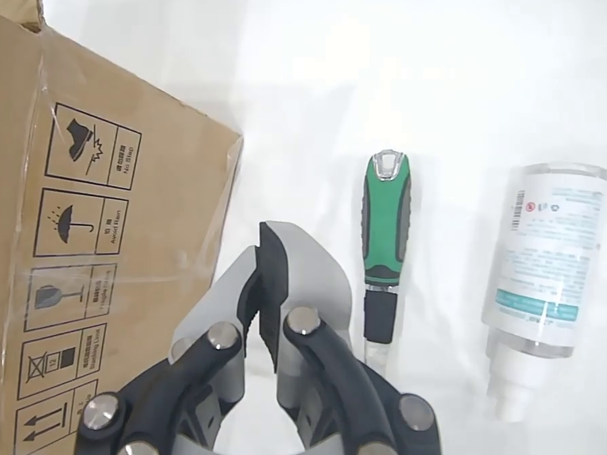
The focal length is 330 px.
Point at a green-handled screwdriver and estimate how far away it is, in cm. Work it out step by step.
Pixel: (387, 225)
Endpoints: (362, 257), (404, 259)
Size in pixels = sqrt((404 - 362)^2 + (259 - 257)^2) = 42 px
Real size: about 2.5 cm
Distance from the camera = focal length * real size / size in pixels = 330 * 2.5 / 42 = 19.6 cm
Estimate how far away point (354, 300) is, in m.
0.234
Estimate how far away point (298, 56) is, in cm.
25.4
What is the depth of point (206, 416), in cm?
7.9
